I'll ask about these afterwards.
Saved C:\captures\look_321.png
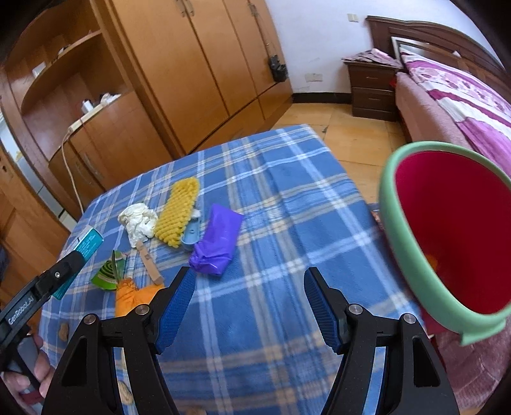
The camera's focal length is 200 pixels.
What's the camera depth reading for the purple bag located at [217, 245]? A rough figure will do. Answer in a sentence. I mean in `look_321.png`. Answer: The purple bag located at [217, 245] appears at a camera distance of 17 cm.
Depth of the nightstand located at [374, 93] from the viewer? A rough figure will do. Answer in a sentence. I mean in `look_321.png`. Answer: The scene depth at the nightstand located at [374, 93] is 112 cm.
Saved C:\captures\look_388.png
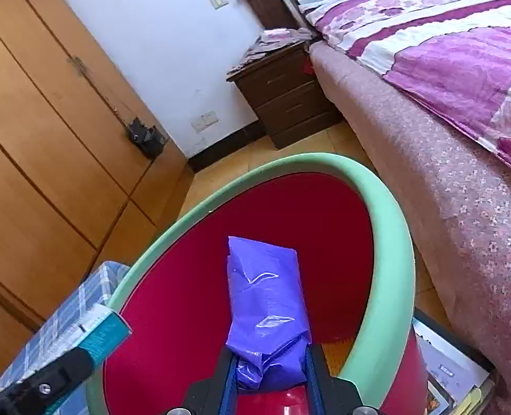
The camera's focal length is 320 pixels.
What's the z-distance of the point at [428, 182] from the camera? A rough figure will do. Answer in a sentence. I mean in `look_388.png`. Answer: The estimated depth of the point at [428, 182] from the camera is 39 cm.
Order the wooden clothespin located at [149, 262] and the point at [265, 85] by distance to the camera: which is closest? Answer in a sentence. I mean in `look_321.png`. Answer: For the wooden clothespin located at [149, 262] versus the point at [265, 85], closer to the camera is the wooden clothespin located at [149, 262].
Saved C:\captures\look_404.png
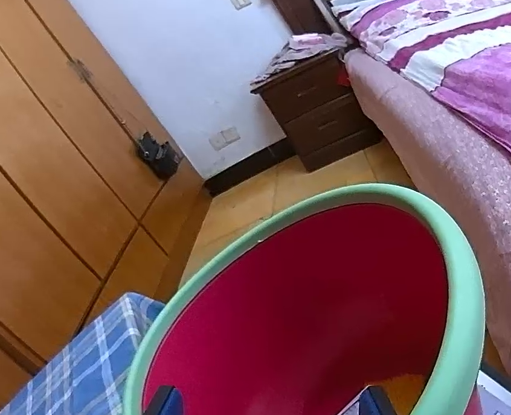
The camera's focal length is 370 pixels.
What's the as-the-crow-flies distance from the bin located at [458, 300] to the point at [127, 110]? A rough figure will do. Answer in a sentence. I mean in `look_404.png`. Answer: The bin located at [458, 300] and the point at [127, 110] are 197 cm apart.
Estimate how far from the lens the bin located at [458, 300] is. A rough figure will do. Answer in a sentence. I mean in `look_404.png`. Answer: The camera sees the bin located at [458, 300] at a depth of 14 cm.
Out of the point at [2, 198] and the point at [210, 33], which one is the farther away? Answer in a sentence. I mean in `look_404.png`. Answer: Between the point at [2, 198] and the point at [210, 33], the greater distance from the camera belongs to the point at [210, 33].
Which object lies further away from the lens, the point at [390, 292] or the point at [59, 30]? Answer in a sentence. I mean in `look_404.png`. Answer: Comparing the point at [390, 292] with the point at [59, 30], the object at greater depth is the point at [59, 30].
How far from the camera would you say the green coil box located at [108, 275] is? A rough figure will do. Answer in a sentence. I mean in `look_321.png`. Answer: The distance between the lens and the green coil box located at [108, 275] is 20 cm.
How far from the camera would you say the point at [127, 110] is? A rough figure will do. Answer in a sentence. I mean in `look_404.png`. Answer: The distance between the lens and the point at [127, 110] is 186 cm.
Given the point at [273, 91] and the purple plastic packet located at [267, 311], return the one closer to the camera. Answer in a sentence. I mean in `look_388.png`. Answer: Of the point at [273, 91] and the purple plastic packet located at [267, 311], the camera is closer to the purple plastic packet located at [267, 311].
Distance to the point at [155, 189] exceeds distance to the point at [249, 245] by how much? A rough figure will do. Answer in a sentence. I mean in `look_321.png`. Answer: The depth of the point at [155, 189] minus the depth of the point at [249, 245] comes out to 13 cm.
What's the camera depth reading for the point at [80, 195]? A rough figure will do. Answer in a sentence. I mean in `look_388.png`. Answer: The scene depth at the point at [80, 195] is 122 cm.
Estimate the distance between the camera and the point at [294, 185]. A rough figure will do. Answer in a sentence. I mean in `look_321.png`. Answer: The point at [294, 185] has a depth from the camera of 22 cm.
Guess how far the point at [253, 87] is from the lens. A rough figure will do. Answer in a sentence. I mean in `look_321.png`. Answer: The point at [253, 87] has a depth from the camera of 117 cm.
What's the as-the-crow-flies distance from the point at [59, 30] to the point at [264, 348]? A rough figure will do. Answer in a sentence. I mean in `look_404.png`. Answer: The actual distance between the point at [59, 30] and the point at [264, 348] is close to 197 cm.
